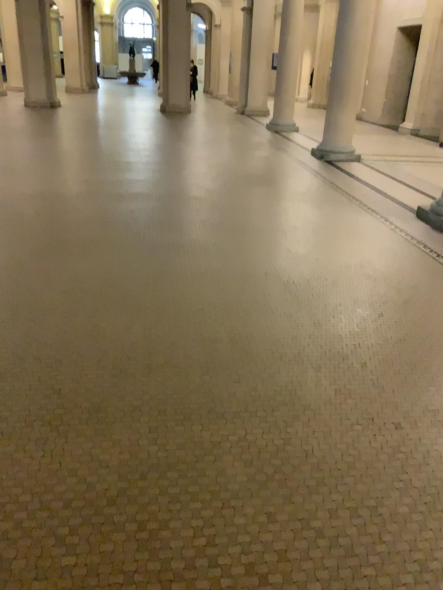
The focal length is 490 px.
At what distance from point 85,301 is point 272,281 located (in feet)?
4.72

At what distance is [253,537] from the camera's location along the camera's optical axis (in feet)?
5.67

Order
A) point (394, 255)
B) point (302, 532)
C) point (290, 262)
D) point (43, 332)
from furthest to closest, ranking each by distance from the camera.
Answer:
point (394, 255)
point (290, 262)
point (43, 332)
point (302, 532)

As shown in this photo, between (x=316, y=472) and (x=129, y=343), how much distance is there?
1.35 meters

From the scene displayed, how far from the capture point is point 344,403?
2.47 m

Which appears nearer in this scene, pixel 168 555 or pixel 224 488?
pixel 168 555

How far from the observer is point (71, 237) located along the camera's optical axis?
4.54m

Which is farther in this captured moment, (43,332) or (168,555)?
(43,332)

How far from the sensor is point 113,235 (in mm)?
4656

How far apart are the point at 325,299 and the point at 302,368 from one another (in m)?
0.98

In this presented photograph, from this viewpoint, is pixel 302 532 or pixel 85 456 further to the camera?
pixel 85 456

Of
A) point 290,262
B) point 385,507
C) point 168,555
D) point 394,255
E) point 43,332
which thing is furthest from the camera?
point 394,255

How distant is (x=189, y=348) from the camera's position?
2.89 meters

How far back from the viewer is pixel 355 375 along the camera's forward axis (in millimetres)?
2699

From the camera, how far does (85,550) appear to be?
1.65 m

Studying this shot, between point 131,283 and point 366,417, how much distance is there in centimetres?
203

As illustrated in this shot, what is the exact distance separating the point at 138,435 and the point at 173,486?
0.34 m

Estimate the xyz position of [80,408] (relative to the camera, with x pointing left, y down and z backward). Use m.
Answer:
(0.67, 0.57, -2.34)

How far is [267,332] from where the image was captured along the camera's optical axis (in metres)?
3.12

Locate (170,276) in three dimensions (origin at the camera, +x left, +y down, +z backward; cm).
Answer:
(39, -9, -387)

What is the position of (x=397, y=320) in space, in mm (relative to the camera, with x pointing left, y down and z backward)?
(-1198, 216, -3328)

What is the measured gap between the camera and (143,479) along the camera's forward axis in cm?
195

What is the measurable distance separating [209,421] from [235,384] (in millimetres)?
329
